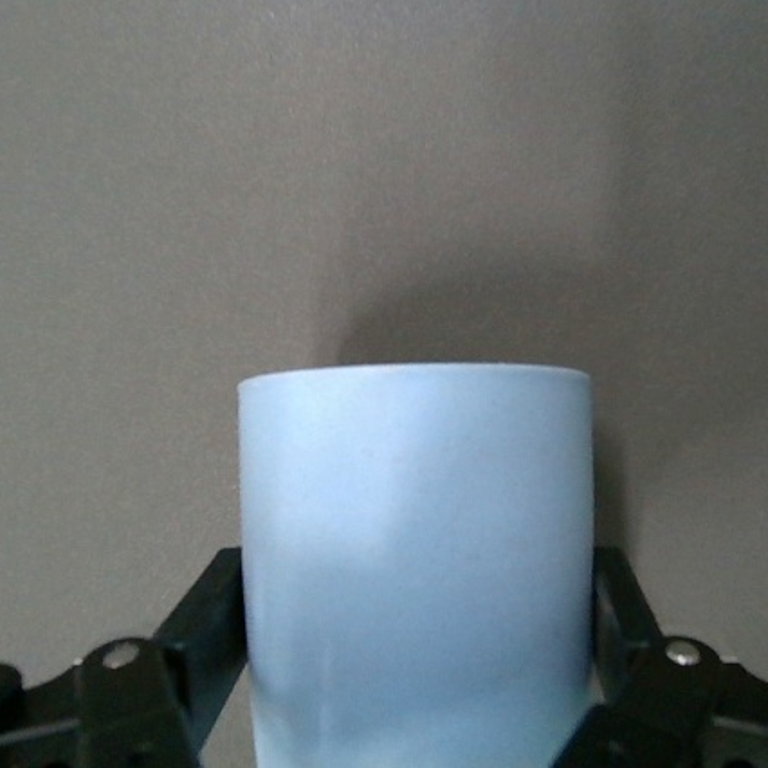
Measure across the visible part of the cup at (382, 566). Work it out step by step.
Real size ≈ 6.4 cm
Edges: (244, 566), (590, 566)
Size in pixels = 590 - 244 = 346 px
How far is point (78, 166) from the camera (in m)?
0.192
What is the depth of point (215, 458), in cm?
19.3
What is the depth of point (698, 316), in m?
0.185
